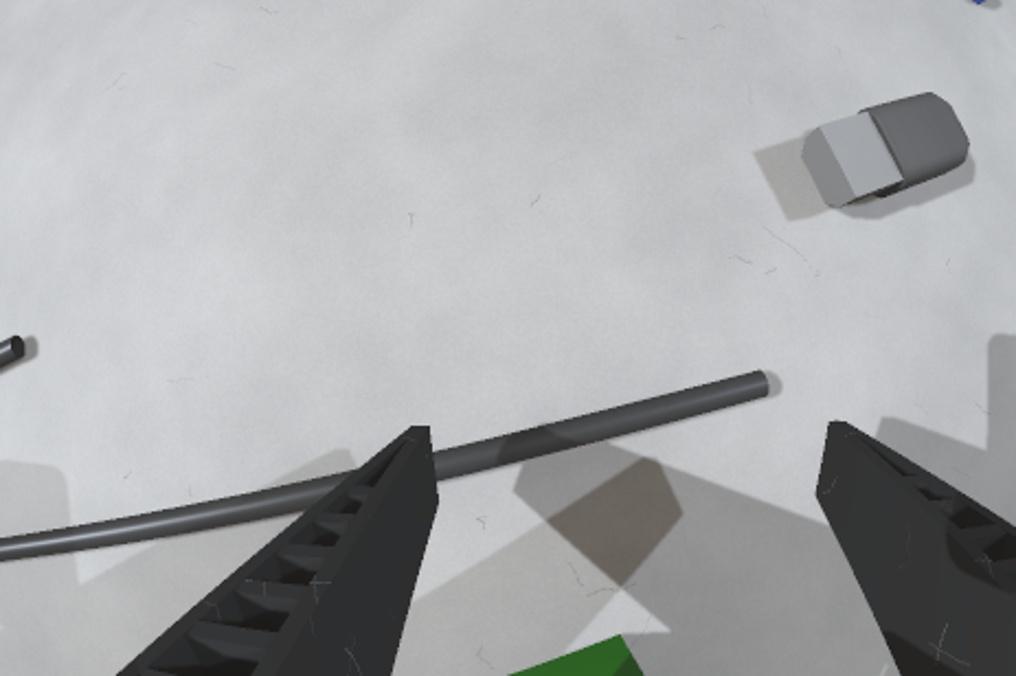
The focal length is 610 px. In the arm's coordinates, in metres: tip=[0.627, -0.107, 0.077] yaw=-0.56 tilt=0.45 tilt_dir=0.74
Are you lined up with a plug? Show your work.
Plug: at (885, 150)
Where the gripper would land: (607, 456)
Error right in the picture ≈ 0.072 m
Error up in the picture ≈ 0.076 m
Picture right, in the arm's axes = (cos(yaw), sin(yaw)) = (cos(-0.56), sin(-0.56)) = (0.847, -0.531)
Picture up, in the arm's axes = (-sin(yaw), cos(yaw)) = (0.531, 0.847)
Move = error right × picture right + error up × picture up = 0.072 × (0.847, -0.531) + 0.076 × (0.531, 0.847) = (0.101, 0.026) m
Goal = tip + move = (0.627, -0.107) + (0.101, 0.026) = (0.728, -0.081) m
Distance to move = √(0.101² + 0.026²) = 0.104 m
Lined up (within 0.02 m)? 0.104 ≥ 0.02, so no
